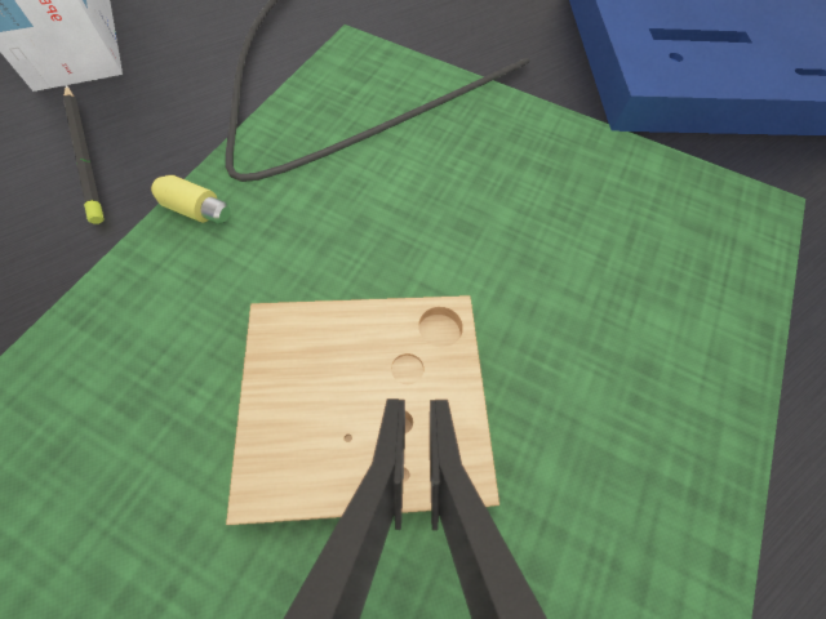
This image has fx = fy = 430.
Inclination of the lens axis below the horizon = 64 degrees
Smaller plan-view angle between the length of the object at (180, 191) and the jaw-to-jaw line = 23 degrees
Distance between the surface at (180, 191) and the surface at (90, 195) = 2.6 in
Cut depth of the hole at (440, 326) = 0.4 in
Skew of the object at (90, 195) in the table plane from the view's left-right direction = 64 degrees
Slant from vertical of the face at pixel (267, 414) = 90 degrees
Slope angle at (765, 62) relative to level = 0 degrees
